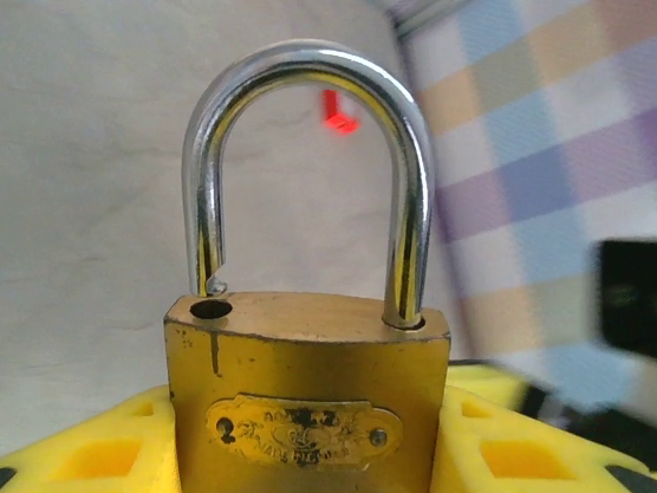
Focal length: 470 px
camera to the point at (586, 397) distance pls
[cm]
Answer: 59.9 centimeters.
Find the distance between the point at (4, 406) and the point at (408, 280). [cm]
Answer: 24.5 centimeters.
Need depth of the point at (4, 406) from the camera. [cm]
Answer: 22.8 centimeters.
